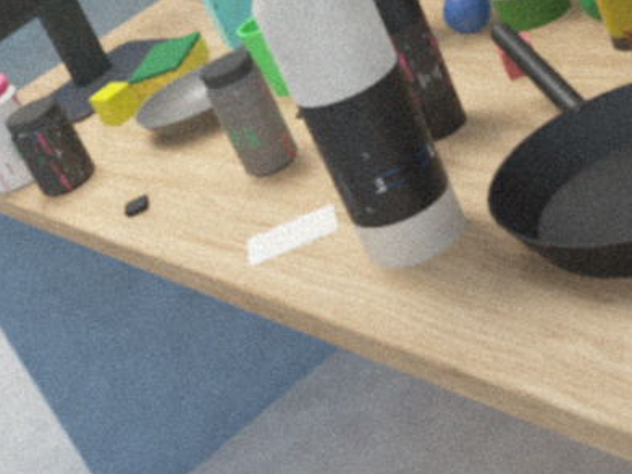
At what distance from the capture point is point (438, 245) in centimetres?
105.6

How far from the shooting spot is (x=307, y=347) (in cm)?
240.0

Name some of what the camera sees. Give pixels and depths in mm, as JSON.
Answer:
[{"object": "block", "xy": [115, 104], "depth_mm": 1654}, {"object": "bottle", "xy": [403, 23], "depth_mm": 1183}]

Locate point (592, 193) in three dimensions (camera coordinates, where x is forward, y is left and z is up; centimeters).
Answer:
(103.1, -21.6, 3.4)

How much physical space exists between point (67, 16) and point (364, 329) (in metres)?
0.963

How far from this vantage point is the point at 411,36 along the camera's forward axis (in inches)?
46.83

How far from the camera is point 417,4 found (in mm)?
1192

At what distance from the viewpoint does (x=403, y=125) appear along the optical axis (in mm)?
1015

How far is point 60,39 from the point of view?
1804 mm

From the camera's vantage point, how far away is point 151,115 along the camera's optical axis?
62.20 inches

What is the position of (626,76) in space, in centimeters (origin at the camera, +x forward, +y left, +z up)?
(118.8, -28.0, 14.4)

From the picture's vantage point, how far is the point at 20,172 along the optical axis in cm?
159.7
